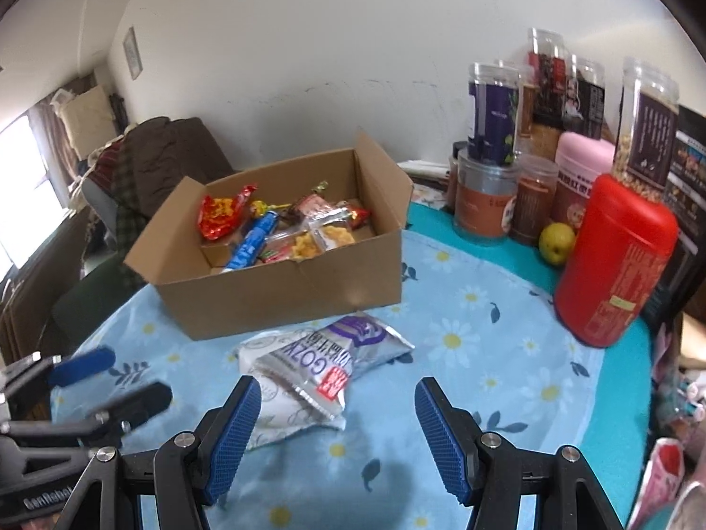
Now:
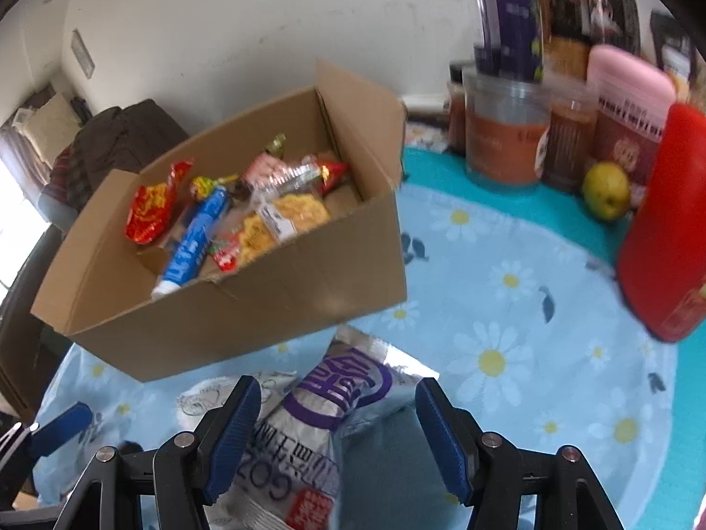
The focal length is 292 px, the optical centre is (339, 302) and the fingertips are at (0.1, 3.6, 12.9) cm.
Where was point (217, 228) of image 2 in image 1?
[268, 241]
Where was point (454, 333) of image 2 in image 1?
[429, 322]
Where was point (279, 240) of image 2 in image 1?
[325, 251]
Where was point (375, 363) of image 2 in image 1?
[376, 325]
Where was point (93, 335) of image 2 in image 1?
[175, 289]
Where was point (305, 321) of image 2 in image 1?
[333, 305]
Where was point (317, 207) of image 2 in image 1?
[348, 236]
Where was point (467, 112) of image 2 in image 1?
[458, 182]
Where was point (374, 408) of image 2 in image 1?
[372, 352]
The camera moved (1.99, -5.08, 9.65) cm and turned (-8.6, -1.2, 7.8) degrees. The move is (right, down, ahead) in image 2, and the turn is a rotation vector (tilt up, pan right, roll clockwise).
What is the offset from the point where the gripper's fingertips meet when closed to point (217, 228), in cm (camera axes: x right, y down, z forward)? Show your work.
Match in image 1: (268, 241)
Lens distortion: too large to triangulate
Estimated depth ≈ 27.1 cm
Right of the camera ≈ -12.3 cm
Down from the camera ≈ -7.5 cm
Offset = (right, down, depth) − fingertips = (-12.3, -7.5, 27.1) − (0.1, 3.6, 12.9) = (-12.4, -11.1, 14.2) cm
Between the fingers? no
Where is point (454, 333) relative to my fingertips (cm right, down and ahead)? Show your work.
Match in image 1: (429, 322)
Lens distortion: small
With the camera's turn undone = (429, 322) rotated by (8.6, 1.2, -7.8) degrees = (435, 265)
Parallax in y = 265 − 333 = -68 px
Pixels from centre = 265 − 302 = -37 px
Depth = (focal length × move down − pixels from centre × move ahead) ÷ parallax = (292 × (-5.08) − (-37) × 9.65) ÷ (-68) = (-1483.36 − (-357.05)) ÷ (-68) = -1126.31 ÷ (-68) = 16.6 cm
Right of the camera ≈ 6.9 cm
Down from the camera ≈ 1.9 cm
Offset = (right, down, depth) − fingertips = (6.9, 1.9, 16.6) − (0.1, 3.6, 12.9) = (6.8, -1.7, 3.7) cm
Between the fingers? no
